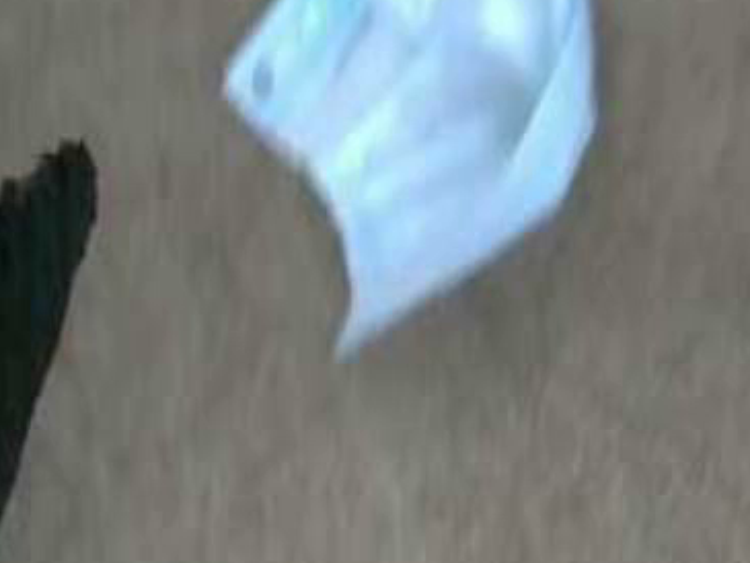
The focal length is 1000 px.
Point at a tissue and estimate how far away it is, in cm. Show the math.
Pixel: (428, 40)
Edge pixels: (225, 86), (592, 7)
Size in pixels = √((592 − 225)² + (86 − 7)²) = 375 px
Real size ≈ 10.8 cm
Depth = focal length × real size ÷ size in pixels = 1000 × 10.8 ÷ 375 = 28.8 cm
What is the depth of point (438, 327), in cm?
29.0
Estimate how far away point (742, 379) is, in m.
0.28
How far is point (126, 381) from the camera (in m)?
0.30
